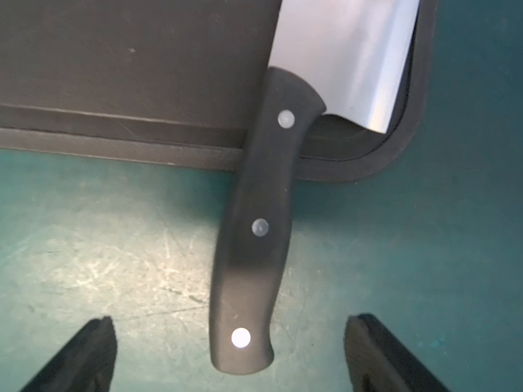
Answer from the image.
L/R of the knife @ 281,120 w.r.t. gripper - right
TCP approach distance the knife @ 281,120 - 8 cm
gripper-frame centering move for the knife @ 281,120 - 2 cm right, then 4 cm up
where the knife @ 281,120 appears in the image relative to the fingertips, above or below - above
